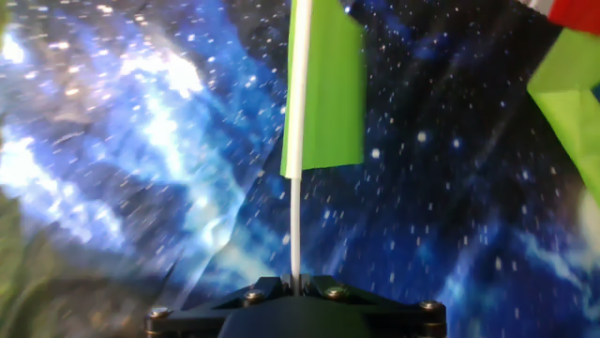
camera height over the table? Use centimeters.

48.2 cm.

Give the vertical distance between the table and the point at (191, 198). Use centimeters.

0.0 cm.

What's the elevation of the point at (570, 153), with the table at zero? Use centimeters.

1.5 cm.

